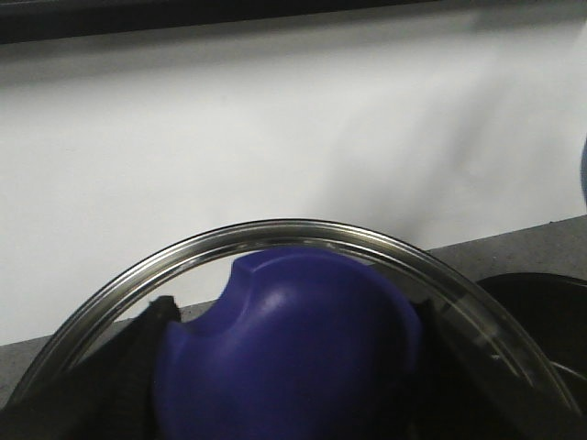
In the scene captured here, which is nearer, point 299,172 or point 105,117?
point 105,117

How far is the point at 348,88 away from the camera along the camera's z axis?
403 mm

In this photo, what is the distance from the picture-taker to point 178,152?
39.2 cm

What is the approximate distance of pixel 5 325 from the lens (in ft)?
1.46

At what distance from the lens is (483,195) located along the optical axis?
52.6cm

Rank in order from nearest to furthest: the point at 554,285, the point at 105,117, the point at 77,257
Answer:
the point at 554,285
the point at 105,117
the point at 77,257

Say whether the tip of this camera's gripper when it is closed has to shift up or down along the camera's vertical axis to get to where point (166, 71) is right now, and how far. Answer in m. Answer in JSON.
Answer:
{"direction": "up", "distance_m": 0.134}

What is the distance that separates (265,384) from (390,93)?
36.0 centimetres

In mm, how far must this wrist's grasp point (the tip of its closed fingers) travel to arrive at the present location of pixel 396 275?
71

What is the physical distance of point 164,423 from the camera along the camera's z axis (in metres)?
0.09

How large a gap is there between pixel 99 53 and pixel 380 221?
0.32 m

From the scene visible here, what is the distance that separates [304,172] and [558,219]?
0.36 m

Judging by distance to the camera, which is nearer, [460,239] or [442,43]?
[442,43]

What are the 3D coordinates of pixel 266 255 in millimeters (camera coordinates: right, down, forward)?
(-7, 13, 111)

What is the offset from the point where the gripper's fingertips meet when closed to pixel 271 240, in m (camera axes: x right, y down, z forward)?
(-0.008, -0.018, 0.053)

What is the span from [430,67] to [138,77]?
9.98 inches

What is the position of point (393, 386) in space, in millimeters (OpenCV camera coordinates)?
(22, 41, 101)

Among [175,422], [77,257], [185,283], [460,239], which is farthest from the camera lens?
[460,239]

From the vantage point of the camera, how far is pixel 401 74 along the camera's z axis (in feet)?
1.34

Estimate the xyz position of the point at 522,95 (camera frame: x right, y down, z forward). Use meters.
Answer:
(0.230, -0.107, 0.459)

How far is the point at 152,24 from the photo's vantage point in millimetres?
275

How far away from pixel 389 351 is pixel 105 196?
348mm

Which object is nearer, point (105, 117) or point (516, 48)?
point (105, 117)

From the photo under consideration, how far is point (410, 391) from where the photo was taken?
0.10m

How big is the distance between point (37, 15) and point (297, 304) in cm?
24.5

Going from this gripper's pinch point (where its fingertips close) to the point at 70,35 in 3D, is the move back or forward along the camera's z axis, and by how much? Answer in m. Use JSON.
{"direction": "forward", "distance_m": 0.152}

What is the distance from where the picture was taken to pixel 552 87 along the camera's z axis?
463 millimetres
